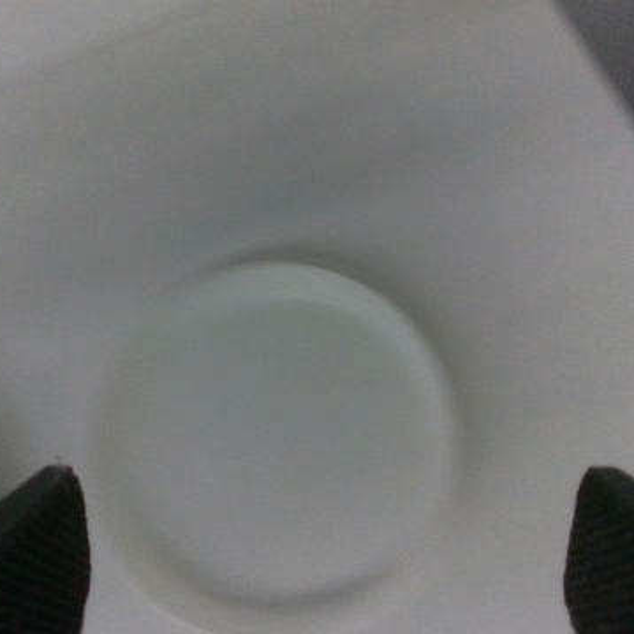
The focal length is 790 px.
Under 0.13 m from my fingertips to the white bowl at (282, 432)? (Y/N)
N

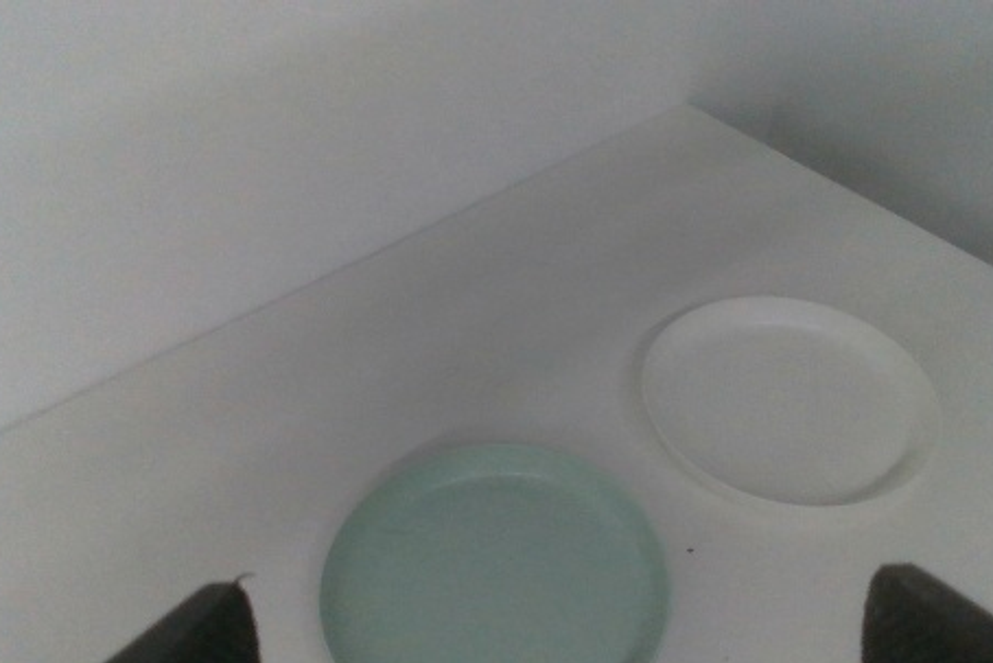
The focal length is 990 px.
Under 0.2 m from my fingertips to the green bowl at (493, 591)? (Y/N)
N

